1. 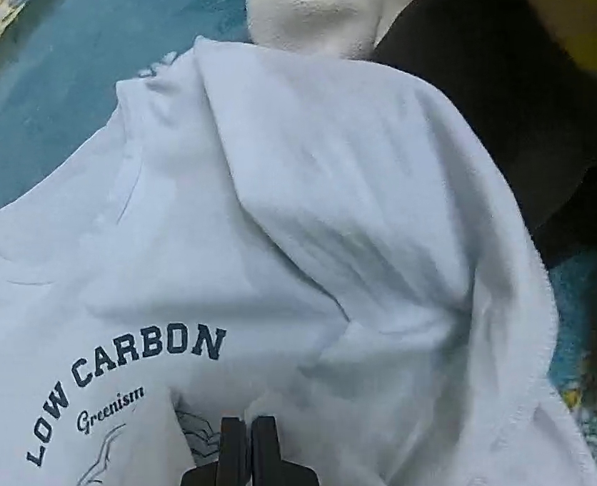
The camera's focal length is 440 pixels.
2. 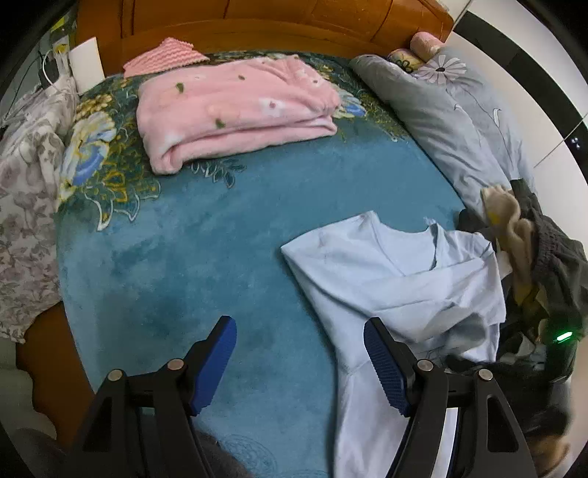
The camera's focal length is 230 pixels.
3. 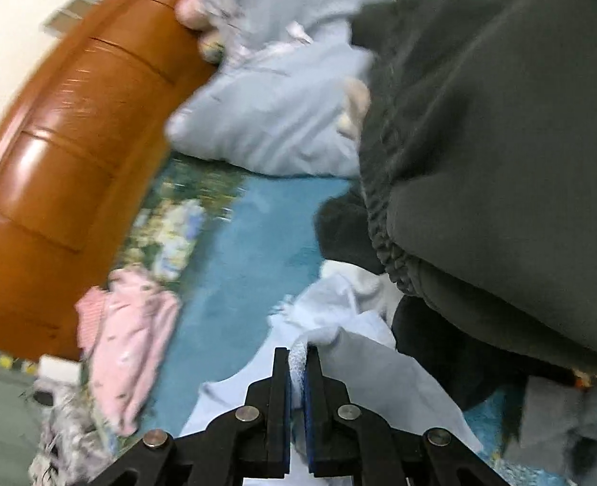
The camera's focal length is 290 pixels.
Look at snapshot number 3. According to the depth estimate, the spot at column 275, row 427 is 7.1 cm from the camera.
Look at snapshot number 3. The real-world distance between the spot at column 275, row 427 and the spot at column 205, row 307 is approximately 40.9 cm.
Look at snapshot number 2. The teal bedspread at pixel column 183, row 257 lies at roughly 20.8 cm from the camera.
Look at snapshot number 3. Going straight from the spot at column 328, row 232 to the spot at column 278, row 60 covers 29.3 cm.
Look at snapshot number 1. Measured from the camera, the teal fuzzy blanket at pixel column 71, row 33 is 31.3 cm away.
